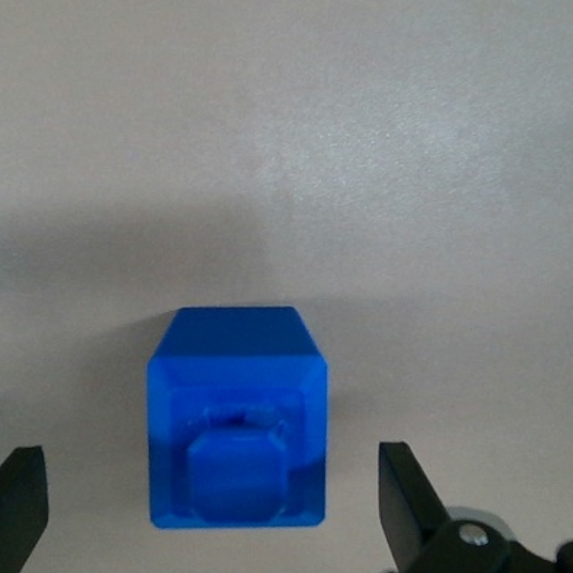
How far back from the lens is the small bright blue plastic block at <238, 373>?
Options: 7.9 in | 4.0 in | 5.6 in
5.6 in

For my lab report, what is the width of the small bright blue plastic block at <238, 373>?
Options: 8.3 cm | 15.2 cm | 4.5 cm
4.5 cm

